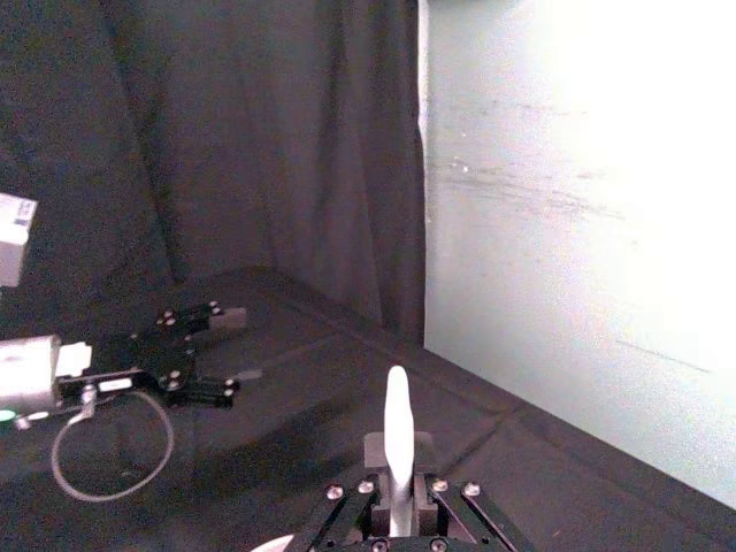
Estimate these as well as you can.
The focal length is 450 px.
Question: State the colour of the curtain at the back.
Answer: black or dark grey

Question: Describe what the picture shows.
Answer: A gripper holds a slender white object above a dark cloth-covered surface, with another robot arm on the left, a dark curtain behind and a pale, scuffed wall on the right.

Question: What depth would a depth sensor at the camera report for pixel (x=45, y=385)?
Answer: 32.5 cm.

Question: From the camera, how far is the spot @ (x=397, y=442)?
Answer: 13.7 cm.

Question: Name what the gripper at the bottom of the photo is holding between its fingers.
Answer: a slender white object

